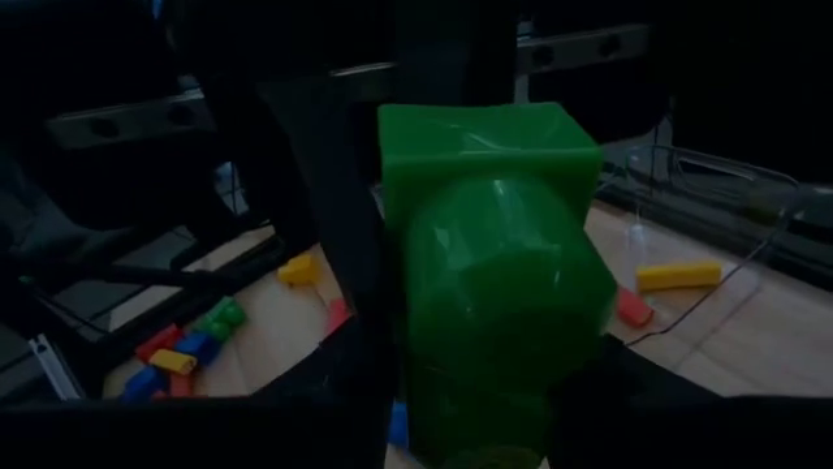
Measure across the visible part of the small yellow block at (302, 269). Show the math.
Actual size ~ 6.6 cm
Opposite edges: (277, 273), (317, 267)
Size in the image = sqrt((317 - 277)**2 + (273 - 267)**2) = 40 px
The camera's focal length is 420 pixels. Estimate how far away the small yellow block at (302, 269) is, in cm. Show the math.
Distance = focal length * actual size / size in the image = 420 * 6.6 / 40 = 69.3 cm
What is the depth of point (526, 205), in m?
0.063
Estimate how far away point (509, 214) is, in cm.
6.2
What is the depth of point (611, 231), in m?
0.536
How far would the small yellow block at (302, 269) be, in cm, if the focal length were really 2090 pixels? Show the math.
Distance = focal length * actual size / size in the image = 2090 * 6.6 / 40 = 344.9 cm
